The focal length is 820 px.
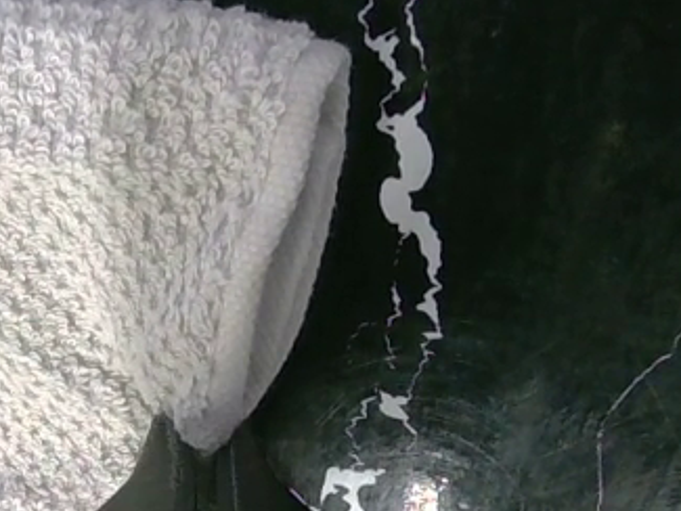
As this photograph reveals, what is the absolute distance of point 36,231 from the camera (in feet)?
0.402

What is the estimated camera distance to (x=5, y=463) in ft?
0.471

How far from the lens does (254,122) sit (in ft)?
0.362

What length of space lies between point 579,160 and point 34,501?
0.111 m

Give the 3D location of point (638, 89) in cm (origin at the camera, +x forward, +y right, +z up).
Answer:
(11.1, 3.7, 2.1)

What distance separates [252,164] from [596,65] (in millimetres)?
45

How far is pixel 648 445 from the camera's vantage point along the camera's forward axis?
135mm

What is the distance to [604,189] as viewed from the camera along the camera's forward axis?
118 millimetres

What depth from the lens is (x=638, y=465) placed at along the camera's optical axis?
0.137 metres

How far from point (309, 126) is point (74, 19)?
0.036m

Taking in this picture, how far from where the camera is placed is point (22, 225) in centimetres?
12.1

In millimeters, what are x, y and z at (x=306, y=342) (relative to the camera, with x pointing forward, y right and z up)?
(138, -6, -15)

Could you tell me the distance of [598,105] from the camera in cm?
11.3

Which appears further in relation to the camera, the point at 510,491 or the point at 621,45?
the point at 510,491

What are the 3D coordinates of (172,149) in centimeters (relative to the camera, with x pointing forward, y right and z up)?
(11.4, -2.3, 1.5)

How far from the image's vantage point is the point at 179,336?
0.404ft

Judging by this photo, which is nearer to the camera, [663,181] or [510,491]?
[663,181]

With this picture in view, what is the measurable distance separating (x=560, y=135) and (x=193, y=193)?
0.164 ft

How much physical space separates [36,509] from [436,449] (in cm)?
7.6
